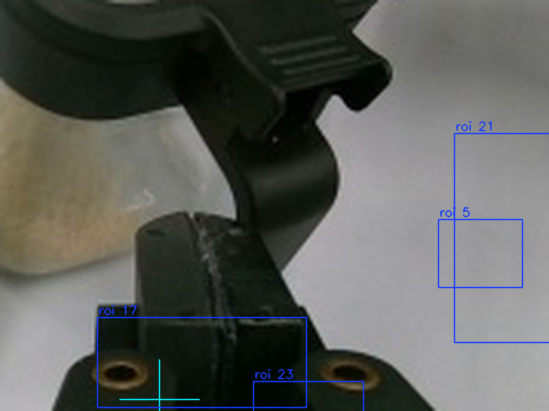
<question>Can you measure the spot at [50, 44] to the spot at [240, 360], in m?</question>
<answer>0.052 m</answer>
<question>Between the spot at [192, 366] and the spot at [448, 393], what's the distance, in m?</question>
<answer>0.138 m</answer>
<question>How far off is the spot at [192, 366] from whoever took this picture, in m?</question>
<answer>0.077 m</answer>
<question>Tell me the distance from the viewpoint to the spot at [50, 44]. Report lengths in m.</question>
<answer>0.093 m</answer>
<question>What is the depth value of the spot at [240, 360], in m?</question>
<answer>0.078 m</answer>
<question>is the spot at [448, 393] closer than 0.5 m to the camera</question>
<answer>yes</answer>
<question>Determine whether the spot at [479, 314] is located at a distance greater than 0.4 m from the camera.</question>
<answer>no</answer>
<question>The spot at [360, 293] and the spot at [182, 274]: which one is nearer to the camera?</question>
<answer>the spot at [182, 274]</answer>
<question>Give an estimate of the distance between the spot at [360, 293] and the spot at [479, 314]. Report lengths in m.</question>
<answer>0.042 m</answer>
